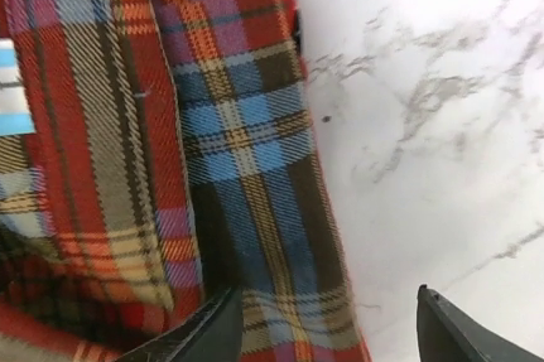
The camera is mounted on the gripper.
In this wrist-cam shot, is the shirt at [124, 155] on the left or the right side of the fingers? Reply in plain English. The side of the gripper that the shirt at [124, 155] is on is the left.
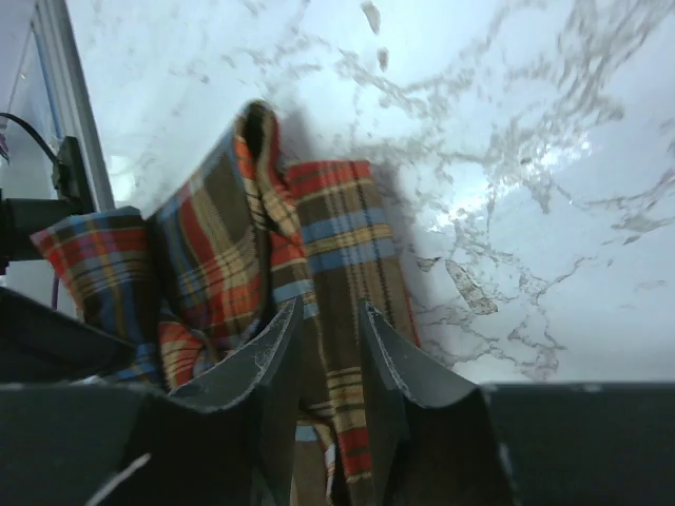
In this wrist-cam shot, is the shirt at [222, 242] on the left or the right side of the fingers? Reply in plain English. The side of the gripper that the shirt at [222, 242] is on is the left.
